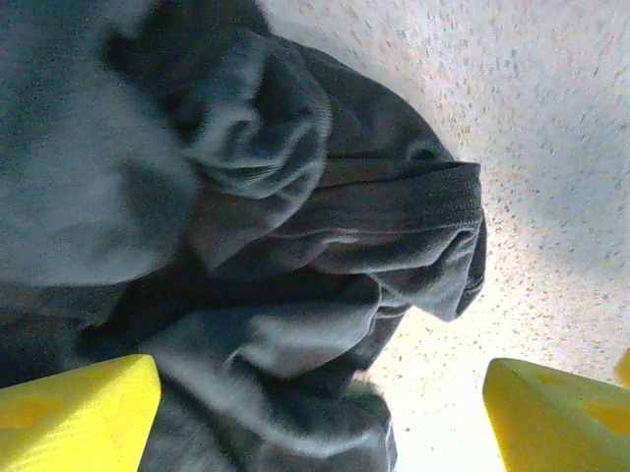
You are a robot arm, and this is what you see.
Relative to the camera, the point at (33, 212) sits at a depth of 12.0 cm.
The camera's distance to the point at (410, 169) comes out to 17.5 cm.
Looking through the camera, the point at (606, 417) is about 6.9 cm away.
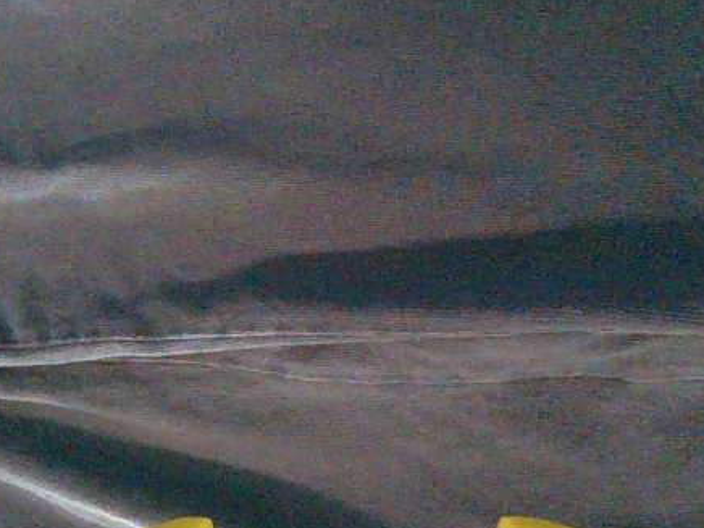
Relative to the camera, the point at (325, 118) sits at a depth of 17.0 cm.
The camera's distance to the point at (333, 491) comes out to 19.8 cm.
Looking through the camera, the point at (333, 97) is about 16.8 cm away.
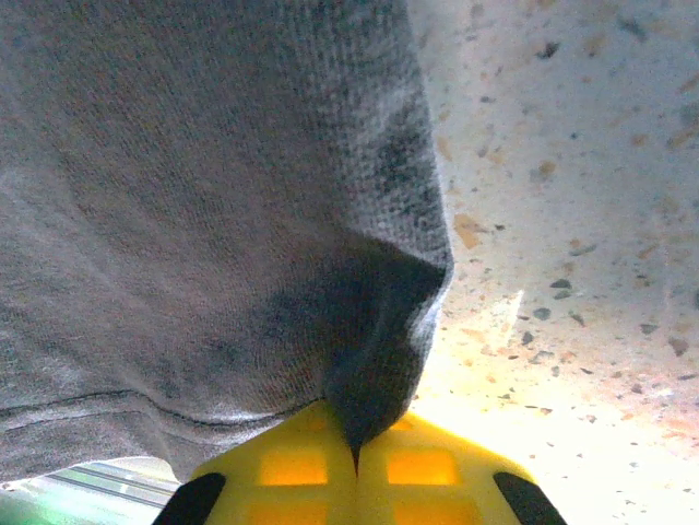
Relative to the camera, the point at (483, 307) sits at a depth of 7.1 cm.
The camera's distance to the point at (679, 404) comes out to 7.3 cm.
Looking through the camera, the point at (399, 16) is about 4.6 cm away.
